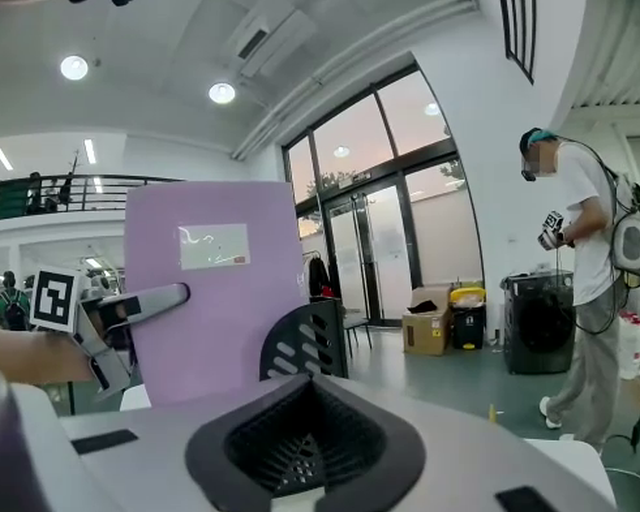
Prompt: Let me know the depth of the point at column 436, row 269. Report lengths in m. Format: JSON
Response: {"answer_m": 2.69}

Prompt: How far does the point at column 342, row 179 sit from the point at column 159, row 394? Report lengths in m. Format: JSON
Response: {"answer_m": 3.97}

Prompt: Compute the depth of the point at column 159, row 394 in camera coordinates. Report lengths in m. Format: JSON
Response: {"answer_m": 0.17}

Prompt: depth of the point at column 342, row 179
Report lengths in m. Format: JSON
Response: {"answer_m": 3.73}

